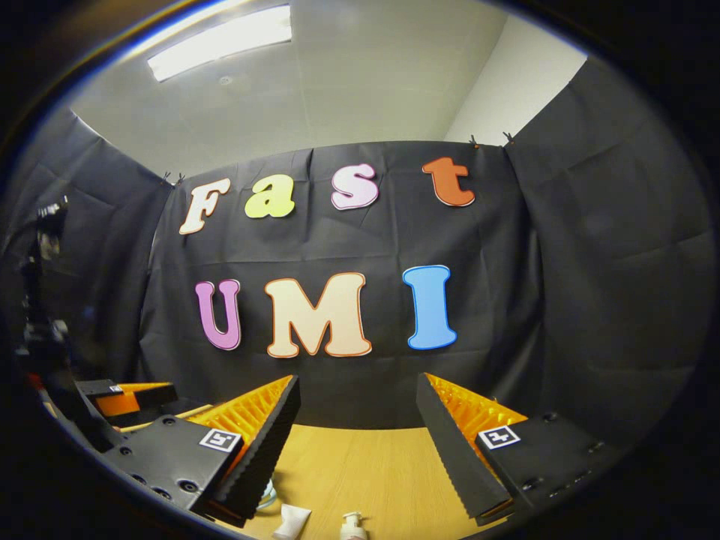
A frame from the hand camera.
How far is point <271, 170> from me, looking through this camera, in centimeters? Somewhere near 103.1 centimeters.
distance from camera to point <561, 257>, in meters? Roughly 0.648 meters from the viewpoint.
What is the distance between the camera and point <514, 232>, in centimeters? Approximately 79.2 centimeters.
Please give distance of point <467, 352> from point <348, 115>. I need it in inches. The distance is about 98.0 inches.
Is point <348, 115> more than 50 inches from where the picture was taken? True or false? true
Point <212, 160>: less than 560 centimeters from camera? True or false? true
